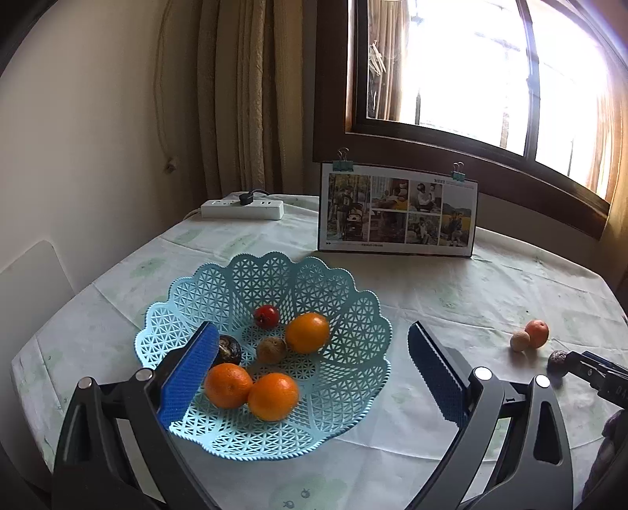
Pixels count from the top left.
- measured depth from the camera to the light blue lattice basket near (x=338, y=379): 0.183 metres
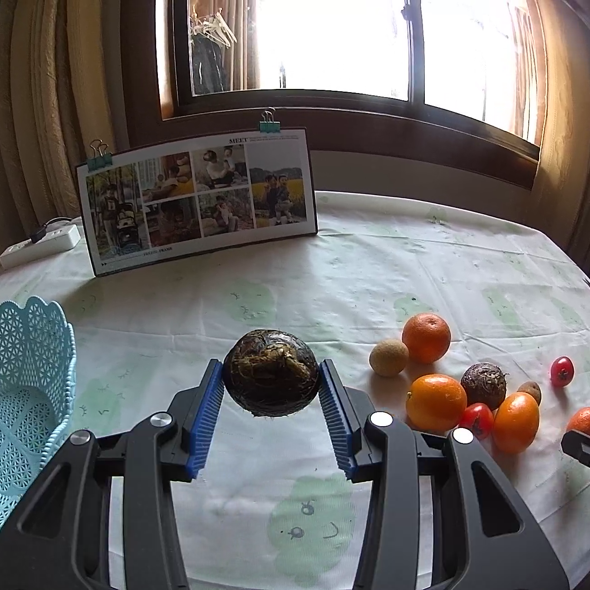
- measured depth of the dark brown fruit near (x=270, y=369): 0.105 metres
